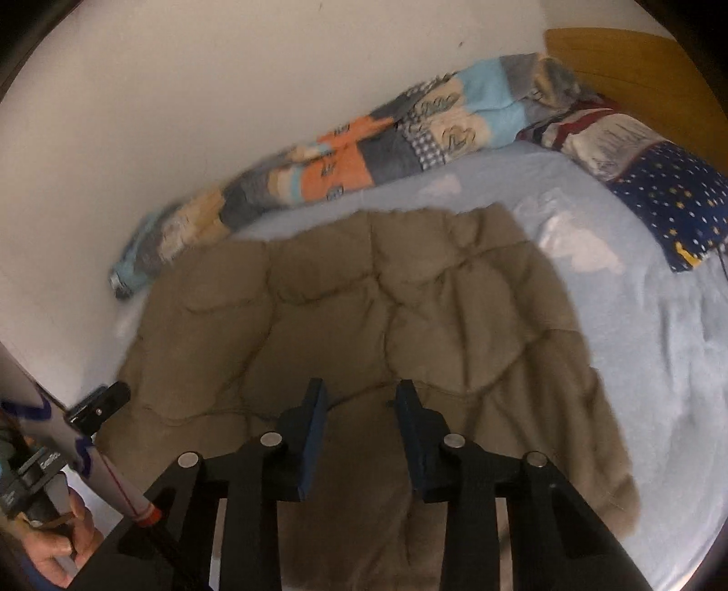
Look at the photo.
Operator: Determine the additional camera distance of the patchwork blanket at column 364, row 155 over the spot at pixel column 507, row 338.
Robot: 430mm
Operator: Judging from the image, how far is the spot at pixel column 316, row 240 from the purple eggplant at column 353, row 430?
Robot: no purple eggplant visible
